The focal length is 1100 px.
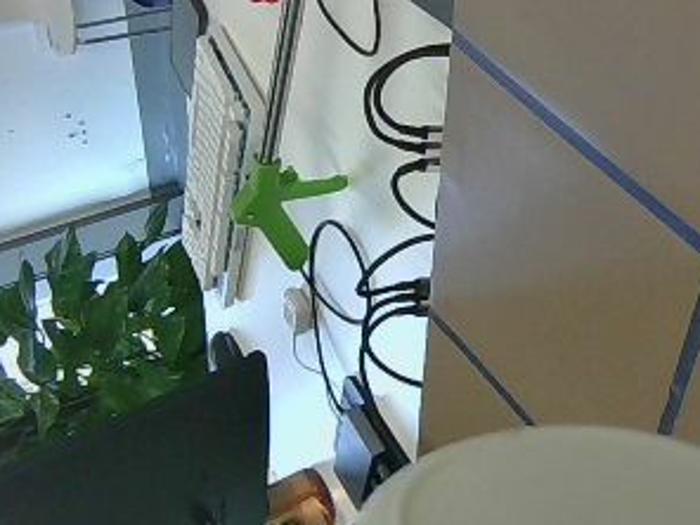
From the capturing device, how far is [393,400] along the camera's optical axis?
113.0cm

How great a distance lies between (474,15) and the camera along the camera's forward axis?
25.62 inches

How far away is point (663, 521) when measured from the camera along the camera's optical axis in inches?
4.75

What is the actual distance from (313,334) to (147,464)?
1.042ft

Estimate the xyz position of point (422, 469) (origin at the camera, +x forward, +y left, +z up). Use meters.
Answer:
(0.136, -0.009, -0.025)

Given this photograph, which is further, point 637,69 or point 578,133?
point 578,133

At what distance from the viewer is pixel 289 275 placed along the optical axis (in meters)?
1.313

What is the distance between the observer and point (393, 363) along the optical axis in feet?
3.458

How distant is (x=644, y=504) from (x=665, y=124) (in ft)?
1.432

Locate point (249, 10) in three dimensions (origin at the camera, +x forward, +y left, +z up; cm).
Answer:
(113.9, 10.2, 25.9)

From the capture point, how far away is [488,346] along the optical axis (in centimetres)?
77.7

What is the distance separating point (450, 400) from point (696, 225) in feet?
1.190

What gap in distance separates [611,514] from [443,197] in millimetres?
639

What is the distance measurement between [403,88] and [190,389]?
1.090 ft

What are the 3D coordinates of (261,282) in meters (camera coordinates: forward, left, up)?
(1.414, 0.111, -0.025)

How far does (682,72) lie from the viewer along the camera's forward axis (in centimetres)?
50.9

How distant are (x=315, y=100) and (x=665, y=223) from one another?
565 millimetres

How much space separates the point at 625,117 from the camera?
55.8 centimetres

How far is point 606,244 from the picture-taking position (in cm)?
61.0
